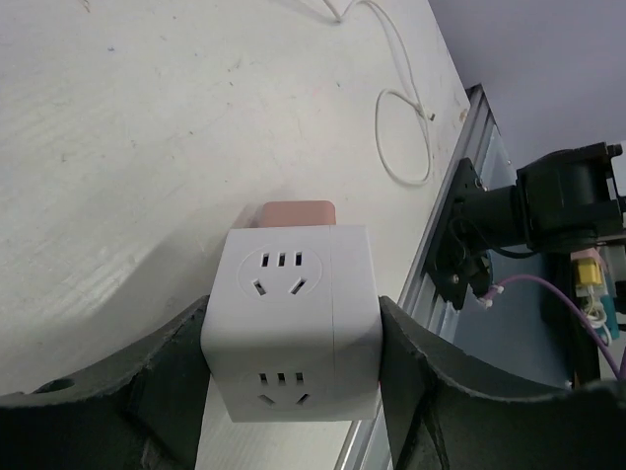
- Find out if pixel <280, 126> is farther than 12 in from the camera
- nope
- Find out if pixel <362, 372> is farther than 12 in from the camera
- nope
- Find out if pixel <154, 38> is farther than 4 in from the camera
- yep
- Find out if pixel <34, 18> is farther than 3 in from the camera
- yep
- Find out if pixel <331, 253> is farther than 2 in from the camera
- yep
